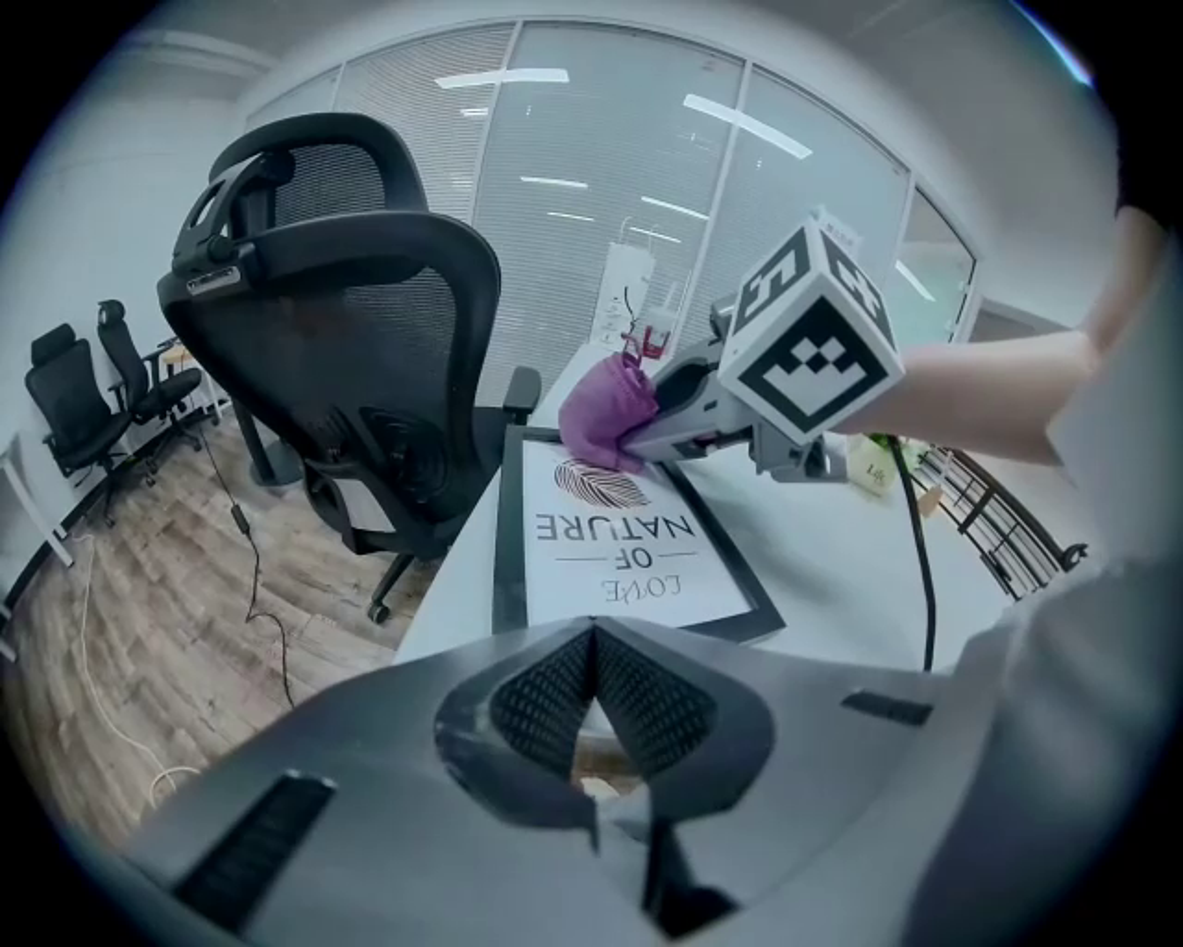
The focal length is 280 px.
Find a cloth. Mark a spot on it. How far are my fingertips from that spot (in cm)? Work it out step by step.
Where the fingertips would meet: at (608, 605), depth: about 11.0 cm
Cloth: at (603, 409), depth: about 20.7 cm
Ahead = object depth - fingertip depth = 20.7 - 11.0 = 9.7 cm
Right of the fingertips: about 0.3 cm
Down from the fingertips: about -10.4 cm
Total distance = sqrt(ahead^2 + right^2 + down^2) = sqrt(9.7^2 + 0.3^2 + (-10.4)^2) = 14.2 cm
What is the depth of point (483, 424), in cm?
74.9
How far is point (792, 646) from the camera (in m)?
0.133
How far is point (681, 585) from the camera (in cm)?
14.8
